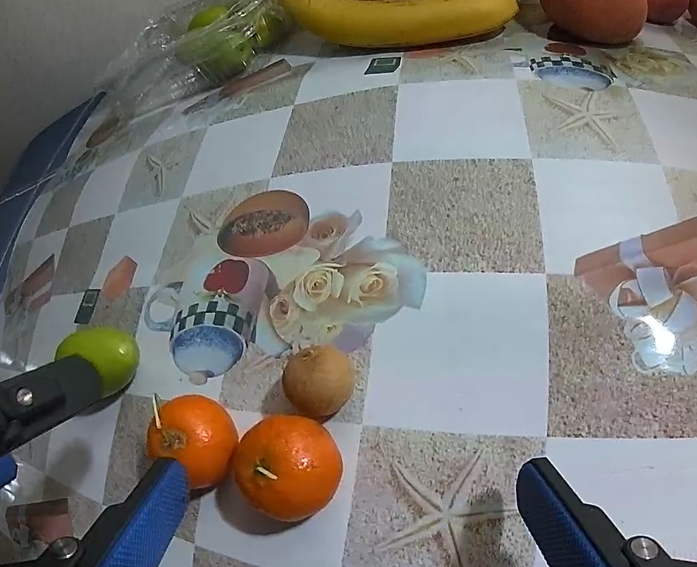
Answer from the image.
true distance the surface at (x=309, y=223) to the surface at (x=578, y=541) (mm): 169
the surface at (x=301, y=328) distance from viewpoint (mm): 171
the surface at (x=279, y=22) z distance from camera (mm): 290
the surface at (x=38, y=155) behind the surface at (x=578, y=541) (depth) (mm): 392
